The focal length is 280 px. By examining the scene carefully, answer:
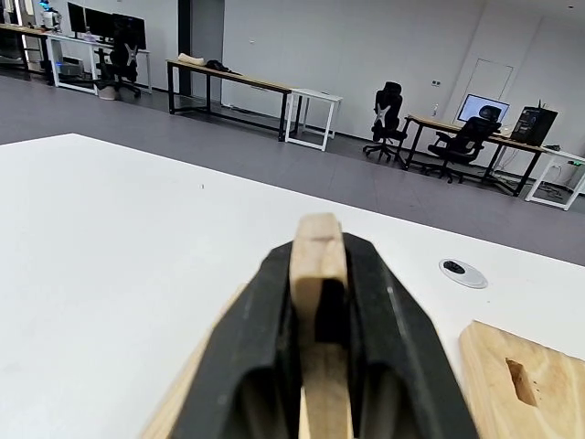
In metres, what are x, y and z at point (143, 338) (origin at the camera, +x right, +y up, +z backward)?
(-0.121, -0.080, -0.210)

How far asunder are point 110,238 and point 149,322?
13.5 centimetres

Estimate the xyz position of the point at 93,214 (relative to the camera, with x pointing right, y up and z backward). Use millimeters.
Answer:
(-252, 23, -335)

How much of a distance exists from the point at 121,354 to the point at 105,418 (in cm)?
4.3

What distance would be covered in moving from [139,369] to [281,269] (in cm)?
18.2

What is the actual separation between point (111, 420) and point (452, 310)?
0.313 meters

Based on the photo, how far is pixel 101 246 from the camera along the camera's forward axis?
0.289 metres

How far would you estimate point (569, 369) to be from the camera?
0.705ft

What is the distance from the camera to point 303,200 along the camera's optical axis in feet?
1.587

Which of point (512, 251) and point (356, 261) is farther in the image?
point (512, 251)

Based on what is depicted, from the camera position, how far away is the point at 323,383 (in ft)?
0.243

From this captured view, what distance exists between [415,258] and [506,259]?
0.167 meters

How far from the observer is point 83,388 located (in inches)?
6.75

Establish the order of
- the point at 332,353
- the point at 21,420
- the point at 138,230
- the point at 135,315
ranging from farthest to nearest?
1. the point at 138,230
2. the point at 135,315
3. the point at 21,420
4. the point at 332,353

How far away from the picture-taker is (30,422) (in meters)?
0.148

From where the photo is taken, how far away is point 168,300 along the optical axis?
24.6cm

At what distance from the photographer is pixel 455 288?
34.5cm

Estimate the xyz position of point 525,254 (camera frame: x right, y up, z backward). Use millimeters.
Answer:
(370, -35, -460)

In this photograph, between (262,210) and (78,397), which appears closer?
(78,397)

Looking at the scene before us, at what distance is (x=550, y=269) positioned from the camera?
43.3 centimetres

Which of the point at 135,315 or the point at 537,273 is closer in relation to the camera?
the point at 135,315

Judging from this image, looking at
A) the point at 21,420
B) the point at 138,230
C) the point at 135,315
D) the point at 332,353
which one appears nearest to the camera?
the point at 332,353

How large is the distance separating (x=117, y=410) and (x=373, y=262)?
188 millimetres
